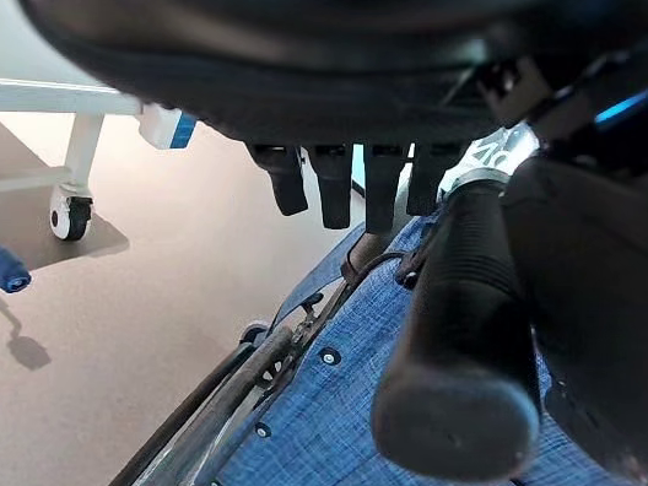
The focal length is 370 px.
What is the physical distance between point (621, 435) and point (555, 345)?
0.053 ft

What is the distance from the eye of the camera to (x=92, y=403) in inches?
19.21

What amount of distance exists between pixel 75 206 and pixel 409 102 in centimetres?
74.4

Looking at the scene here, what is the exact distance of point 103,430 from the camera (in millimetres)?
469

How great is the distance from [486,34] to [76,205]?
29.96 inches

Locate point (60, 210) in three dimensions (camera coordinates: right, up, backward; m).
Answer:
(-0.431, 0.051, -0.679)

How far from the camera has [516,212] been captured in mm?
59

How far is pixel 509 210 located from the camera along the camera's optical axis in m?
0.060

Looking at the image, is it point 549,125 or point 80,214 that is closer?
point 549,125

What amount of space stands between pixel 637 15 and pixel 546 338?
4.7 centimetres

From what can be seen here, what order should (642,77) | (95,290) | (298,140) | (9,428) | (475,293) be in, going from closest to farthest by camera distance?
(642,77)
(475,293)
(298,140)
(9,428)
(95,290)

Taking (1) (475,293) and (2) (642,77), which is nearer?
(2) (642,77)

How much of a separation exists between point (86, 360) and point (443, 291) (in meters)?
0.587

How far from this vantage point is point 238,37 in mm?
53

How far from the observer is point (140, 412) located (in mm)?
500

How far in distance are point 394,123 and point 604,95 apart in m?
0.035

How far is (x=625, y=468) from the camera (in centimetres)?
5.4

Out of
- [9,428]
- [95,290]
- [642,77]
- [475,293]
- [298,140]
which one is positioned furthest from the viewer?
[95,290]

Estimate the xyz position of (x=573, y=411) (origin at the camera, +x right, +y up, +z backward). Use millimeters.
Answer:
(44, -30, -60)

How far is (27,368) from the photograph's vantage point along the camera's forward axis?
48.8 cm

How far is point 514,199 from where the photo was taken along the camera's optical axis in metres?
0.058

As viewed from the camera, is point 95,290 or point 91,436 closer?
point 91,436

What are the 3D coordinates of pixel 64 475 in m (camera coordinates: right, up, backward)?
(-0.280, -0.253, -0.421)
